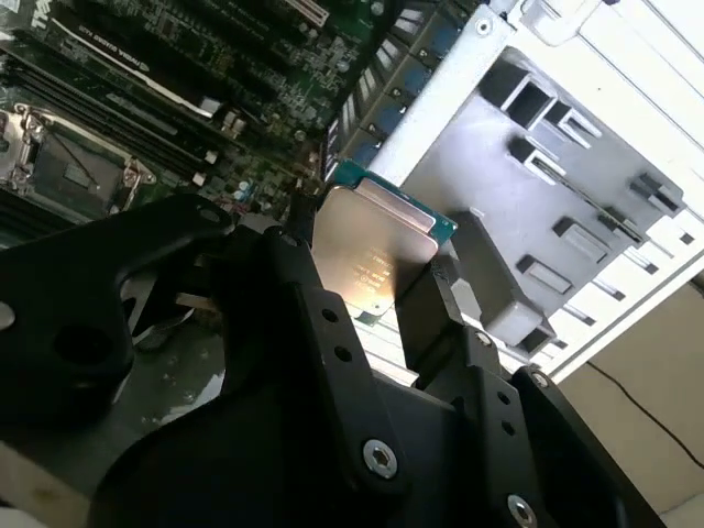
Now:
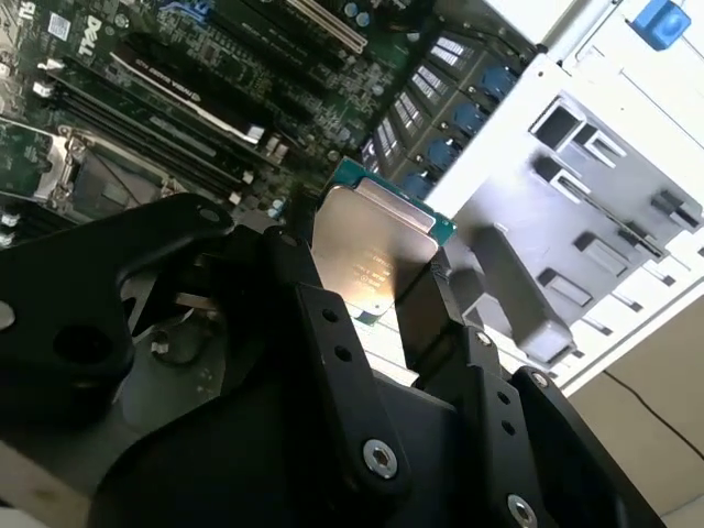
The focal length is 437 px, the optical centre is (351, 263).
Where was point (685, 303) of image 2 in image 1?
[669, 291]
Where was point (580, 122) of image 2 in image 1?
[551, 99]
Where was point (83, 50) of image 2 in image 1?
[36, 22]
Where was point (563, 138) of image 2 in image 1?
[534, 115]
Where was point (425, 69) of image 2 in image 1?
[387, 42]
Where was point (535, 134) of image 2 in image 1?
[506, 112]
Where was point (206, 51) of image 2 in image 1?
[164, 24]
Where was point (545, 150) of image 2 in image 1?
[518, 130]
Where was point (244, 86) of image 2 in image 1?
[205, 62]
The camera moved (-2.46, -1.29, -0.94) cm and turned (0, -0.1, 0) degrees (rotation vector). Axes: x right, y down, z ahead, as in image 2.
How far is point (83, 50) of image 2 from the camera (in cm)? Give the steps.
Same point in image 1: (36, 22)
Lens distortion: small
Without the rotation = (36, 22) rotated by (0, 0.1, 0) degrees = (37, 22)
Shift in x = 37 − 83 = -46 px
Pixels from centre = 37 − 351 = -314 px
Depth = (focal length × move right − pixels from centre × move ahead) ÷ shift = (437 × (-2.46) − (-314) × (-0.94)) ÷ (-46) = (-1075.02 − 295.16) ÷ (-46) = -1370.18 ÷ (-46) = 29.8 cm
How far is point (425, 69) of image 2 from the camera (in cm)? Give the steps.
Same point in image 1: (387, 42)
Lens distortion: small
Without the rotation = (387, 42) rotated by (0, 0.1, 0) degrees = (388, 42)
Shift in x = 388 − 425 = -37 px
Pixels from centre = 388 − 351 = 37 px
Depth = (focal length × move right − pixels from centre × move ahead) ÷ shift = (437 × (-2.46) − 37 × (-0.94)) ÷ (-37) = (-1075.02 − (-34.78)) ÷ (-37) = -1040.24 ÷ (-37) = 28.1 cm
